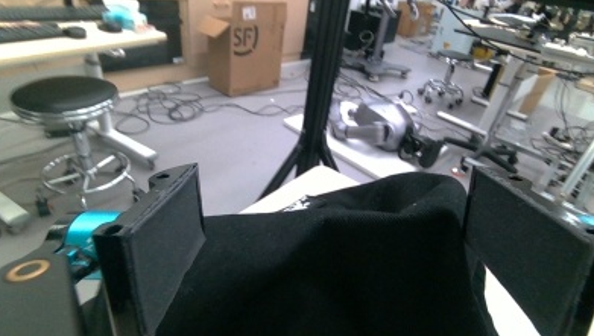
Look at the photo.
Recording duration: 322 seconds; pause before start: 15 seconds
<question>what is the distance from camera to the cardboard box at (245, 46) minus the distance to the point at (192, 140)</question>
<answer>0.45 m</answer>
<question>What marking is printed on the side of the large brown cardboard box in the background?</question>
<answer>The box has the dark letters "SF" printed on its side.</answer>
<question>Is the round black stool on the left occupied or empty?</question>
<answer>Empty</answer>
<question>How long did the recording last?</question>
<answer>The recording lasted 322 seconds.</answer>
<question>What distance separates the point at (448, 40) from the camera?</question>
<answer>3.29 m</answer>
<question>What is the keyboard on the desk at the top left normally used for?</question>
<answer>Typing on a computer</answer>
